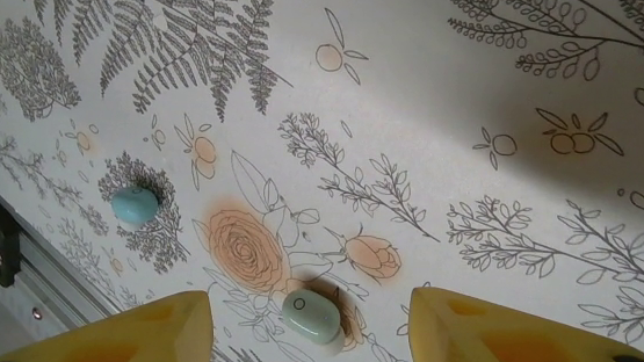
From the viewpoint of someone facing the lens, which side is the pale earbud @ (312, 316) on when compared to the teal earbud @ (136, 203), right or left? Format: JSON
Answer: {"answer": "left"}
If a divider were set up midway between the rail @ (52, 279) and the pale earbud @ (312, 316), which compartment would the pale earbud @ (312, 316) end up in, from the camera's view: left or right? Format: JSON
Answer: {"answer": "right"}
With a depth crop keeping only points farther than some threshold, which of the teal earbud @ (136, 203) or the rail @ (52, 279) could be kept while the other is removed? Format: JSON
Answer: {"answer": "the rail"}
